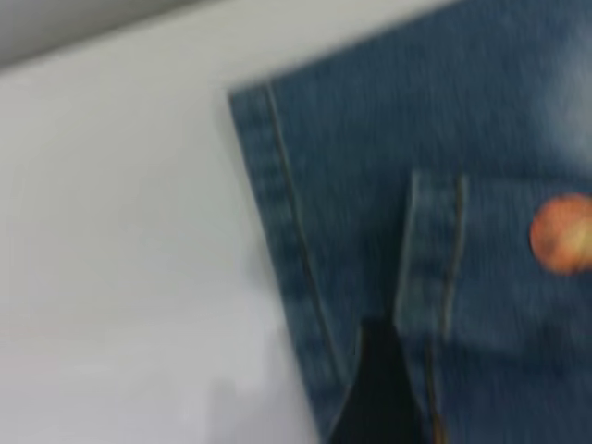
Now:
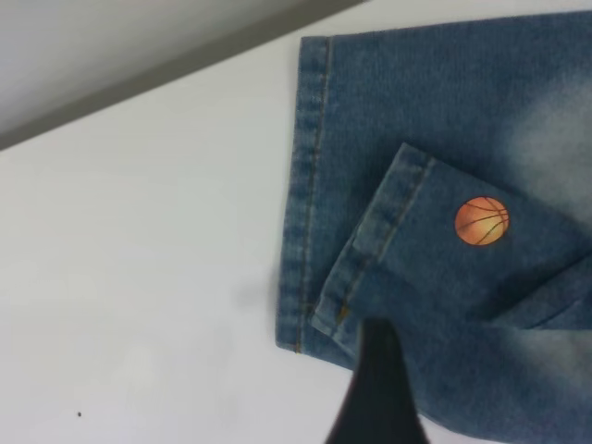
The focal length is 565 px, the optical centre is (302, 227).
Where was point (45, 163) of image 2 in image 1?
out of view
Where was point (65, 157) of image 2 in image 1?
out of view
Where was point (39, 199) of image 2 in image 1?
out of view
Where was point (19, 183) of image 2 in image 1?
out of view
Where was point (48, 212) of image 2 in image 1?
out of view
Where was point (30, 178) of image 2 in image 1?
out of view
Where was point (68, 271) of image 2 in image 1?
out of view
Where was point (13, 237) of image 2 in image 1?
out of view
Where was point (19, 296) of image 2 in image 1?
out of view
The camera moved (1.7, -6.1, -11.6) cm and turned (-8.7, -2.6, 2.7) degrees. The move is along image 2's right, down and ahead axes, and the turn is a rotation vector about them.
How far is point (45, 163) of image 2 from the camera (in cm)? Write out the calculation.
In image 1: out of view, so can't triangulate
Depth by eye ~ 33.4 cm
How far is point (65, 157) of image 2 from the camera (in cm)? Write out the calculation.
In image 1: out of view, so can't triangulate
Depth by eye ~ 33.1 cm
